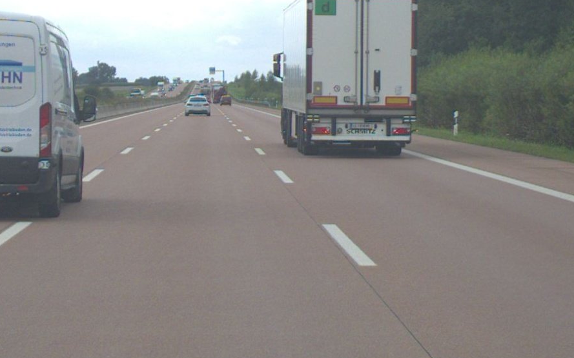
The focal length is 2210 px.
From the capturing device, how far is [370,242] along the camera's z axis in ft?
72.2

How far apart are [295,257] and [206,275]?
2.01 meters

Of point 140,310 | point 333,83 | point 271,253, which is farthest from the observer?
point 333,83

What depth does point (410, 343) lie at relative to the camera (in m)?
13.4

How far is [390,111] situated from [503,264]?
103 ft

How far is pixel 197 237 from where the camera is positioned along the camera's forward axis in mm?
22707

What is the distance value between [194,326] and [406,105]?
1436 inches

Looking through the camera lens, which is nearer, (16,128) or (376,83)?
(16,128)

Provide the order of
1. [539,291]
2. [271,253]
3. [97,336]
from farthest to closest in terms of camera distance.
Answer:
[271,253]
[539,291]
[97,336]

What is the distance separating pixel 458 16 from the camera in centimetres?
5072

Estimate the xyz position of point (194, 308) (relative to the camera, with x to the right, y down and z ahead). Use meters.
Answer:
(-0.65, 0.90, 15.48)

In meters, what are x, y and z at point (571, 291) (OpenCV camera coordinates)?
(2.17, 0.86, 17.00)

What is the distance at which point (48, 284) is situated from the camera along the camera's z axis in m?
17.2

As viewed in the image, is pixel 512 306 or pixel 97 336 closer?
pixel 97 336

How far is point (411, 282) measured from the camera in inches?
692

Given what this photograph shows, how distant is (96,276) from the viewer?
18035 millimetres

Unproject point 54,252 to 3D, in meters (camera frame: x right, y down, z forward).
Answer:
(-2.15, 0.68, 20.46)

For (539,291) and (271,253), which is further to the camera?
(271,253)

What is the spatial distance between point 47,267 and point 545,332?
602 centimetres

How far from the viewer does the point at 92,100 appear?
91.4ft

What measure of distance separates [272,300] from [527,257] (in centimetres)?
474

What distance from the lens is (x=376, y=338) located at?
45.6 feet

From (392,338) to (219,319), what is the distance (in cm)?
144
